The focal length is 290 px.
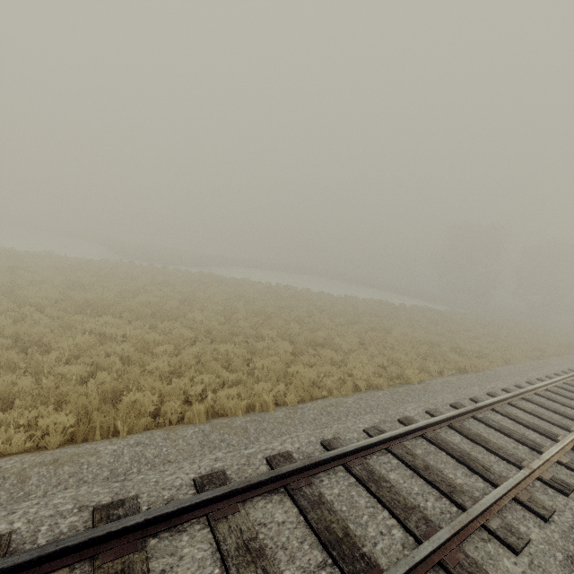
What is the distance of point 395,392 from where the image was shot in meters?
7.94

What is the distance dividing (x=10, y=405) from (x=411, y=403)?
28.3ft

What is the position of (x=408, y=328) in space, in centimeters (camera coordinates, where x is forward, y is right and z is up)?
(1698, 719, -247)

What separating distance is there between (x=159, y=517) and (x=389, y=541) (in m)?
2.65

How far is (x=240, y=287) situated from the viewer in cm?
2233

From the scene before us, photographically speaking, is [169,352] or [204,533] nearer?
[204,533]

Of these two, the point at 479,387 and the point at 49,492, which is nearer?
the point at 49,492

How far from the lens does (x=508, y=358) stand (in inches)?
587

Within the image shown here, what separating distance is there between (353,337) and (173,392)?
915 centimetres

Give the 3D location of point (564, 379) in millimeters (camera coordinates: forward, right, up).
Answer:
(11297, 10926, -3654)

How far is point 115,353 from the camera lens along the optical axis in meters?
8.09

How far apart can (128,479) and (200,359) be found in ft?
18.0

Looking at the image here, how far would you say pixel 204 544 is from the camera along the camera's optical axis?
2992 millimetres

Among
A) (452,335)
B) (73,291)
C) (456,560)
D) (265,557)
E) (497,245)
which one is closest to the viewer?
(265,557)

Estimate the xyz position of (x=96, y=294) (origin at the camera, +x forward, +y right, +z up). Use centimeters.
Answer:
(1260, -837, -33)

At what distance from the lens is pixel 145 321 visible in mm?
11297

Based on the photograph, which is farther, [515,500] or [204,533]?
[515,500]

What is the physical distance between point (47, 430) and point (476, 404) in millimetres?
9137

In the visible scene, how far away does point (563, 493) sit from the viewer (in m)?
4.73

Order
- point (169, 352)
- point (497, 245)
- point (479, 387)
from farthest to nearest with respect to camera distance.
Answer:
point (497, 245) > point (479, 387) > point (169, 352)
